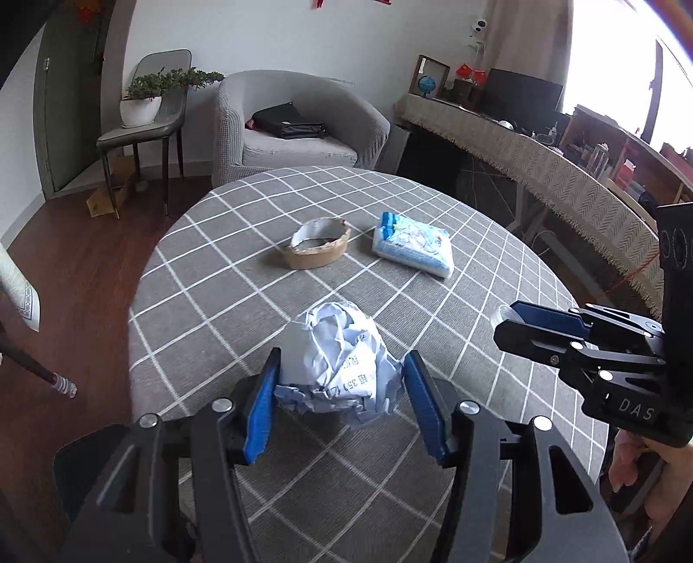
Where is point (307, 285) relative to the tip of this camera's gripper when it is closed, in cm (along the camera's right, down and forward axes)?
(-2.5, -3.6, 5.1)

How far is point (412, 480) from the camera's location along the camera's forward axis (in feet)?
0.332

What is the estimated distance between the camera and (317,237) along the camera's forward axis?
0.221 meters

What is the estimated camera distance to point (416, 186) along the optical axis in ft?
1.281

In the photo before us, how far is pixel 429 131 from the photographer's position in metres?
1.192

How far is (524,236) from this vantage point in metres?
1.027

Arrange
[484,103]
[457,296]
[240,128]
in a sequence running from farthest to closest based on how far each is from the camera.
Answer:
[484,103], [240,128], [457,296]

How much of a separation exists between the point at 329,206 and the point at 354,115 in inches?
39.46

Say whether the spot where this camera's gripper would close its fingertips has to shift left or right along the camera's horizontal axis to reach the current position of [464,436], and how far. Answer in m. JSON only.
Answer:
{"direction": "right", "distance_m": 0.036}

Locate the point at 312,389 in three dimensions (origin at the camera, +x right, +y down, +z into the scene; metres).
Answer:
(-0.011, 0.037, 0.091)

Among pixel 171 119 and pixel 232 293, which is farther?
pixel 171 119

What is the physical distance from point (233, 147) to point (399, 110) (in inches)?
44.82

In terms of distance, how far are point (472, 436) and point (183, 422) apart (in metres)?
0.089

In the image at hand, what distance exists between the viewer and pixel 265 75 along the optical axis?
3.258 ft

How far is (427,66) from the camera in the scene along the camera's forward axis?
1182 mm

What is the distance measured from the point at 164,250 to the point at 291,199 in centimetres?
14.1

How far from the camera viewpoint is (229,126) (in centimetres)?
71.0

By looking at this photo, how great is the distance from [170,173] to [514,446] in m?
1.809

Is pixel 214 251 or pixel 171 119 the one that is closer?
pixel 214 251

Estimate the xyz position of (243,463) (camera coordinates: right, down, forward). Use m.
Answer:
(-0.029, 0.051, 0.060)

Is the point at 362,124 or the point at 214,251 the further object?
the point at 362,124

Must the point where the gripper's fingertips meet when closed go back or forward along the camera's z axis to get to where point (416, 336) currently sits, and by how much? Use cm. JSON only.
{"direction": "forward", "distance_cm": 3.9}

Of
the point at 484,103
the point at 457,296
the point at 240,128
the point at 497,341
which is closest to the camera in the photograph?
the point at 497,341

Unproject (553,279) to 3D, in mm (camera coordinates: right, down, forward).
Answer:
(302, -12, 298)

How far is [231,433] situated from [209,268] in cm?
13.3

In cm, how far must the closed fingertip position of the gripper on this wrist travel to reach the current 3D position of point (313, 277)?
7.5

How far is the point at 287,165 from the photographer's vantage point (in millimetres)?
922
